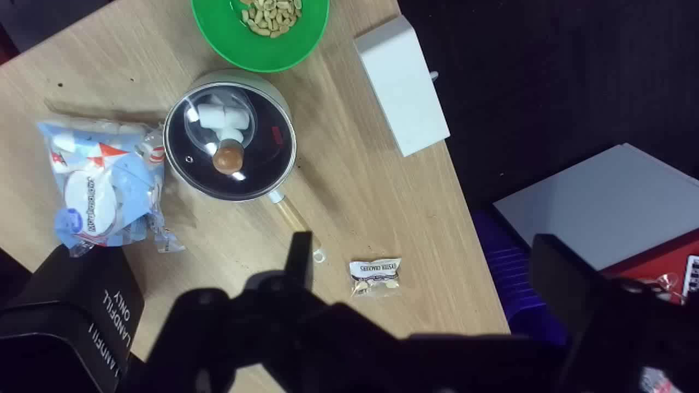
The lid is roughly 16.2 cm across.
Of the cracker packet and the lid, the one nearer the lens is the lid.
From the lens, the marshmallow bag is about 53.5 cm away.
